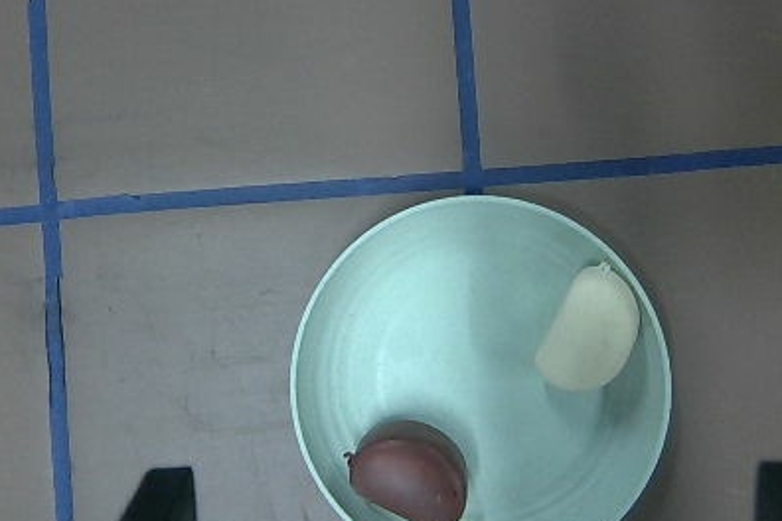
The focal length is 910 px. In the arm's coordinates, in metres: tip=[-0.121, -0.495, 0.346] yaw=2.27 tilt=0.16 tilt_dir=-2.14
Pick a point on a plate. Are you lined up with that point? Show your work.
Plate: at (425, 322)
Going straight down, the gripper lands at: (453, 293)
Gap right in the picture ~ -0.016 m
Gap up in the picture ~ -0.016 m
Picture right, in the arm's axes = (cos(yaw), sin(yaw)) = (cos(2.27), sin(2.27)) = (-0.644, 0.765)
Picture up, in the arm's axes = (-sin(yaw), cos(yaw)) = (-0.765, -0.644)
Move = gap right * picture right + gap up * picture up = -0.016 * (-0.644, 0.765) + (-0.016) * (-0.765, -0.644) = (0.023, -0.002) m
Goal = tip + move = (-0.121, -0.495) + (0.023, -0.002) = (-0.098, -0.497) m
Length of the move = sqrt(0.023**2 + (-0.002)**2) = 0.023 m
Lined up (within 0.02 m)? 0.023 >= 0.02, so no
